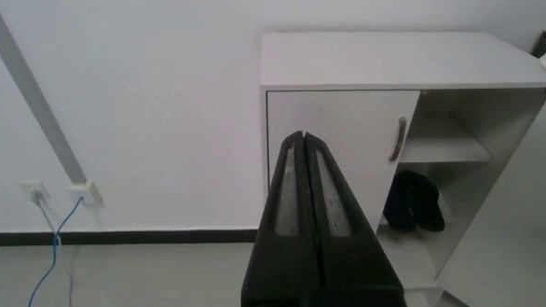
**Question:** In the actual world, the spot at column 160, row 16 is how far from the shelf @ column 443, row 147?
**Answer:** Around 30.3 inches.

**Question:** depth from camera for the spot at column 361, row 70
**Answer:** 22.3 inches, roughly.

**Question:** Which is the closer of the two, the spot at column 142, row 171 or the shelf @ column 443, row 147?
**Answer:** The shelf @ column 443, row 147 is closer.

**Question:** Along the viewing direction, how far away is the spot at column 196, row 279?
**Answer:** About 45.8 inches.

